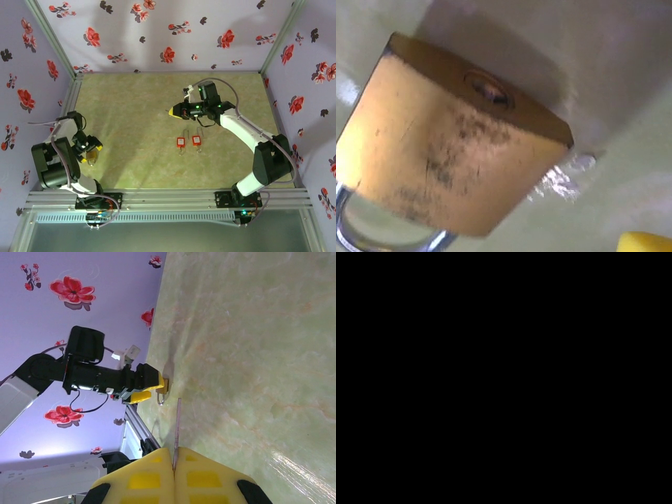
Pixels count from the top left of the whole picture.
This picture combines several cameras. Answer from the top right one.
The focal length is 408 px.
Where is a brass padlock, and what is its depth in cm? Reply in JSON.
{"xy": [445, 146], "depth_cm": 8.8}
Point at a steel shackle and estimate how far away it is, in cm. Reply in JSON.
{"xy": [383, 238], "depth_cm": 13.4}
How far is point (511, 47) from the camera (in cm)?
9.4
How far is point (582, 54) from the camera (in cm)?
9.4
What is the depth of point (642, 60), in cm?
9.4
